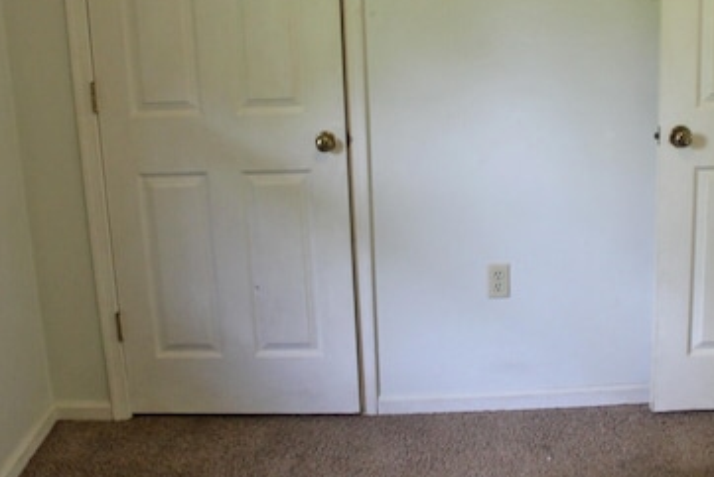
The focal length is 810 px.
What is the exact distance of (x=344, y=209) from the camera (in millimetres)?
2558

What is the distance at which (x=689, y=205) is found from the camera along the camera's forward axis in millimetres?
2396

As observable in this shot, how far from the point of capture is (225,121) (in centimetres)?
253

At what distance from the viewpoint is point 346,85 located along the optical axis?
246 centimetres

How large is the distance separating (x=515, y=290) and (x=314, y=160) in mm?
766

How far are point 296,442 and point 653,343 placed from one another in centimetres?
117

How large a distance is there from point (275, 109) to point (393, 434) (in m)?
1.08

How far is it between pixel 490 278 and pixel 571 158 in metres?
0.46

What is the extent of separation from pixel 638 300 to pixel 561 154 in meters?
0.55

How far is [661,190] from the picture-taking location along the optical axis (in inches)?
94.1

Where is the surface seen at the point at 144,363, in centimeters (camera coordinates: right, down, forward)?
(-68, 40, 277)

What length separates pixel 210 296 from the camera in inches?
106

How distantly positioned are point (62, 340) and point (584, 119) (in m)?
1.81

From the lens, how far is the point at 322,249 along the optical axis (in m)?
2.60

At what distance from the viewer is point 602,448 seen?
243 centimetres

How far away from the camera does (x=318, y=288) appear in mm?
2632

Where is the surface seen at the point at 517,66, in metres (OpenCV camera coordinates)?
(0.49, -0.53, 2.43)

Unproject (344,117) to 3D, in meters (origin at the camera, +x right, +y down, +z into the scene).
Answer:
(-0.04, -0.37, 2.48)
